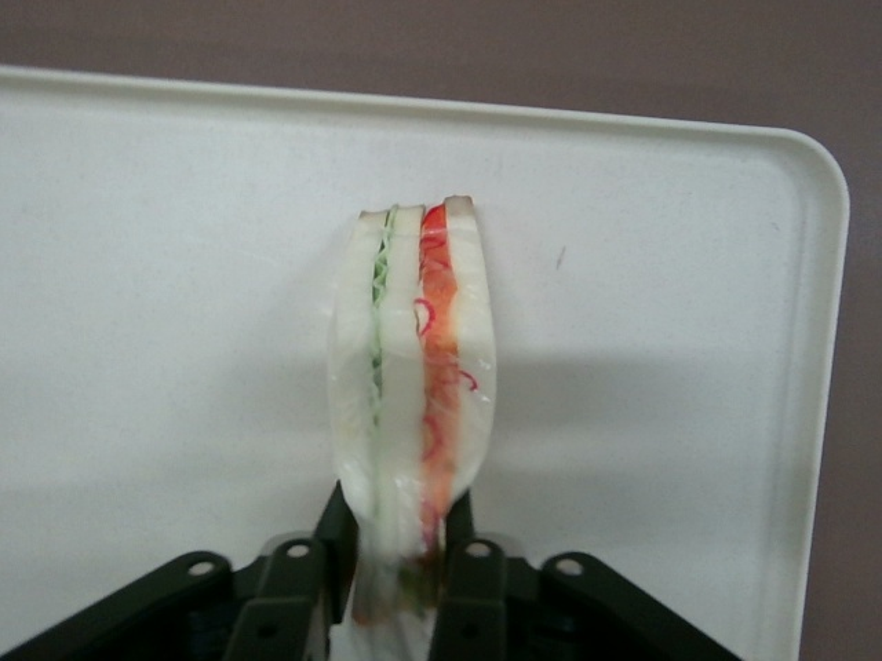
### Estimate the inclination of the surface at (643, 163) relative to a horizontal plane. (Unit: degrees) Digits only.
1

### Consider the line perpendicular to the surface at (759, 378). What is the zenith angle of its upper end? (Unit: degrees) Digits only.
0

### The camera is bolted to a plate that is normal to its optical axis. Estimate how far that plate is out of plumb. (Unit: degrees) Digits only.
84

